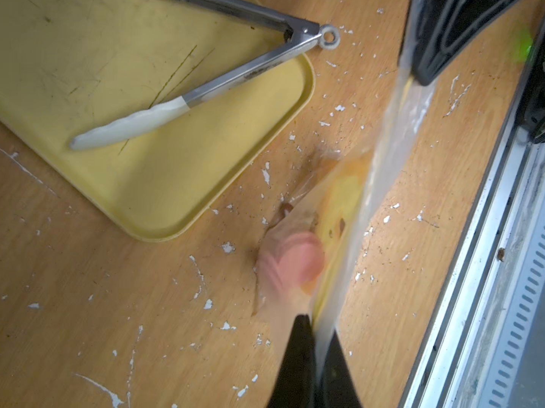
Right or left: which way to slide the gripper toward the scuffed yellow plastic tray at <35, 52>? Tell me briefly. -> Left.
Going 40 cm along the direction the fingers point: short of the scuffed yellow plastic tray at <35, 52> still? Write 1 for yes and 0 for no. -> 0
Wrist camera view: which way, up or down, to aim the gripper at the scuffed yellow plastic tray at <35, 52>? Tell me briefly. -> Up, in its own frame.
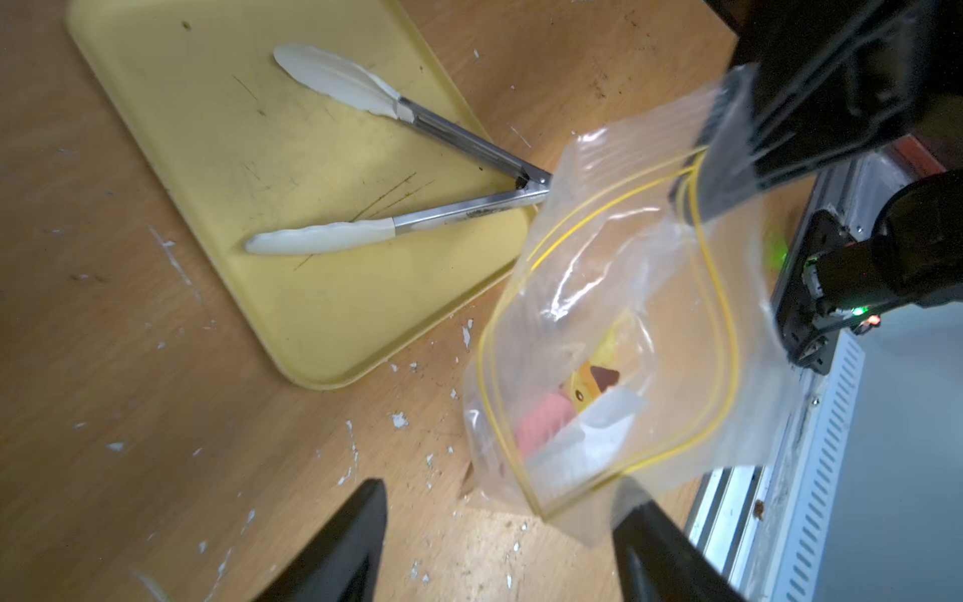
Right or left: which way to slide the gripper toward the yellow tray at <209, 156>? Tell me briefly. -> Left.
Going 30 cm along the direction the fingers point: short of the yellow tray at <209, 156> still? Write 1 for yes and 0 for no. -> 0
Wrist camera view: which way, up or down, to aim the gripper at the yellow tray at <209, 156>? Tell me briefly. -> Up, in its own frame.
